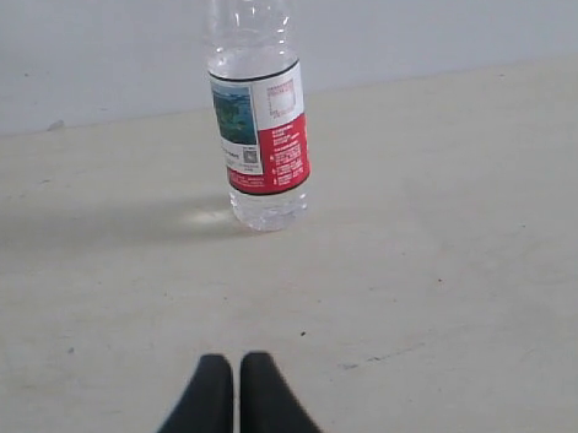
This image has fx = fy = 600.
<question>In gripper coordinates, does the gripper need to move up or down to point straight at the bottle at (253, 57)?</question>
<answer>up</answer>
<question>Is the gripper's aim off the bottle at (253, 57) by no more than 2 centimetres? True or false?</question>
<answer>false</answer>
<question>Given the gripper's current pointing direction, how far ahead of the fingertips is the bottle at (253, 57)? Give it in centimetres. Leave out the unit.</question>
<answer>31</answer>
